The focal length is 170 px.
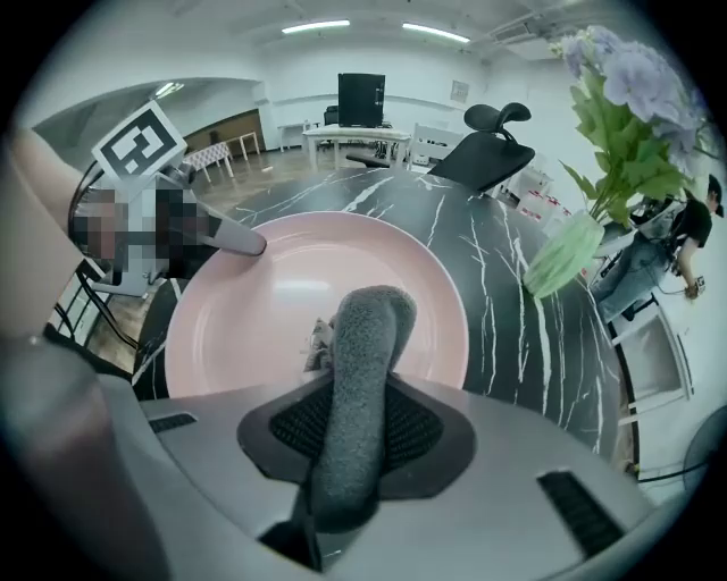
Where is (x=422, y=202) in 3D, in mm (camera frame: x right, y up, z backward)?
(110, 168, -306)

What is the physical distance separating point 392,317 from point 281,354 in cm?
9.7

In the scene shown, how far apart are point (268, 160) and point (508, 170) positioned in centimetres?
499.3

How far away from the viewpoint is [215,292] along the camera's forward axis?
0.144 metres

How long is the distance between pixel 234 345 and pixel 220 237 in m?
0.101

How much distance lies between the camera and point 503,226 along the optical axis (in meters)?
0.287

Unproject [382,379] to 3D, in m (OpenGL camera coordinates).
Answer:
(0.010, -0.053, -0.092)

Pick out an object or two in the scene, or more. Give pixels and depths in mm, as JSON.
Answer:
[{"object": "plate", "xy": [273, 283], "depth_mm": 170}, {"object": "rolled grey cloth", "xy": [358, 386], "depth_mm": 85}]

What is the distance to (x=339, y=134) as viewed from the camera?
104.0 centimetres

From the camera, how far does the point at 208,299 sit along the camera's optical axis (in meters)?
0.137

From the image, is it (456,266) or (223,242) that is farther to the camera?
(456,266)

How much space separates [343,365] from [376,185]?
374 millimetres

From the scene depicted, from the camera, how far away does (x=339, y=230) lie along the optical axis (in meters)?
0.201

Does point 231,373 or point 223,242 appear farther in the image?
point 223,242

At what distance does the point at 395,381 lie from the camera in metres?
0.089

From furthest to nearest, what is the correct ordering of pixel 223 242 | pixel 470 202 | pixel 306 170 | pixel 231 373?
pixel 306 170 > pixel 470 202 > pixel 223 242 > pixel 231 373

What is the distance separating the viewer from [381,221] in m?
0.186

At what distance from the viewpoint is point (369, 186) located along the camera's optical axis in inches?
13.34
